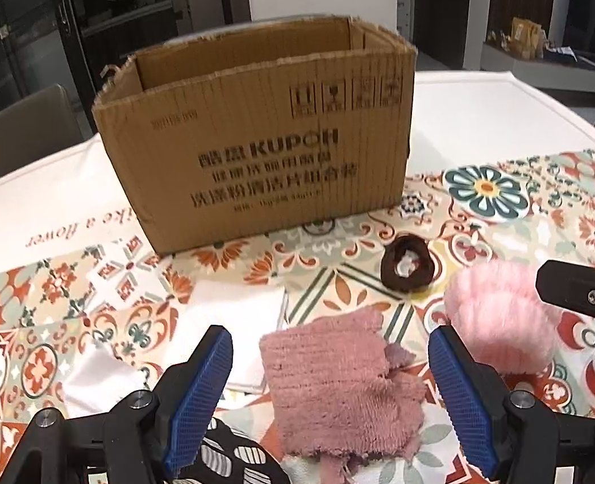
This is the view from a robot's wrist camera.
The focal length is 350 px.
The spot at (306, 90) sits 8 in from the camera.
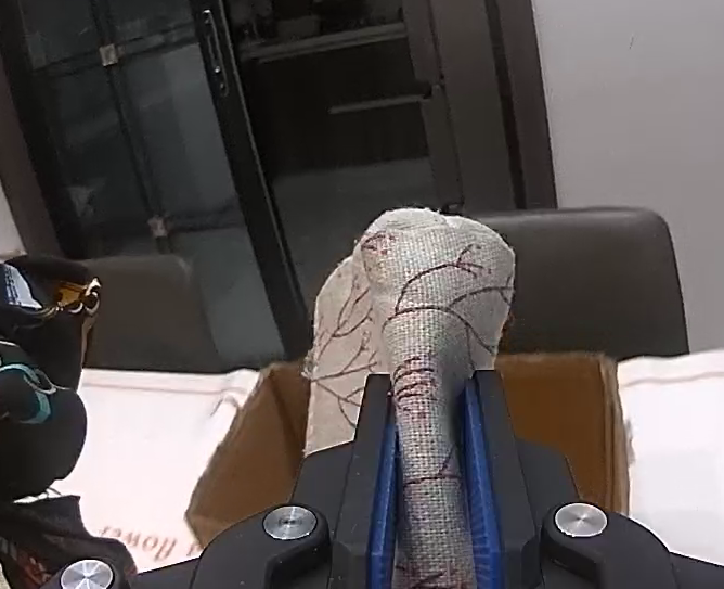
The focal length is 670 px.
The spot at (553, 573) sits 3 in from the camera.
